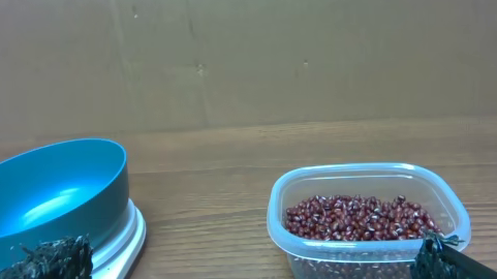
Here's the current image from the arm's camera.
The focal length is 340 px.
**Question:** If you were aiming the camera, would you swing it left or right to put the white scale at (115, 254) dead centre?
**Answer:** Left

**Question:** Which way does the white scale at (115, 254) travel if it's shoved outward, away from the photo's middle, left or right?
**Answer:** Left

